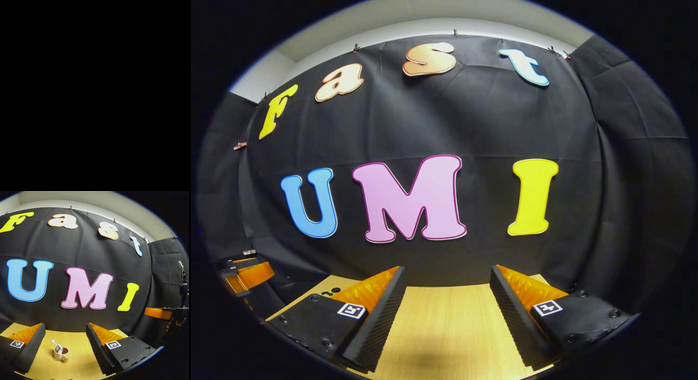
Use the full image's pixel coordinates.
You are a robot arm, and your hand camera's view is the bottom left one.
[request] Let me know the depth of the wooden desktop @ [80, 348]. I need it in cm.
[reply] 43.8 cm.
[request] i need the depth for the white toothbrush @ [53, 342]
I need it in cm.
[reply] 31.2 cm.
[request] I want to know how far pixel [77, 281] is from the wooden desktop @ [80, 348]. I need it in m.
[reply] 0.553 m.
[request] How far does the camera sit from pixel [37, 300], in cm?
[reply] 45.0 cm.
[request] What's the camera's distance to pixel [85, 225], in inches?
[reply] 21.1 in.
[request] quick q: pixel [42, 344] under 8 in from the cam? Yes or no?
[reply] No.
